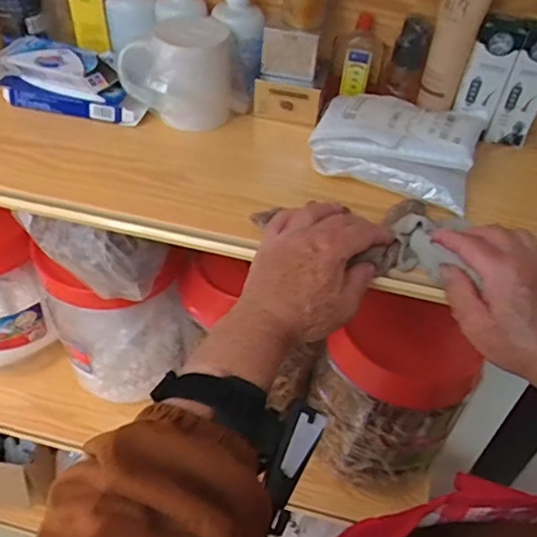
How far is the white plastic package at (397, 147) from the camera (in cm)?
60.0
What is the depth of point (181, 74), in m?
0.574
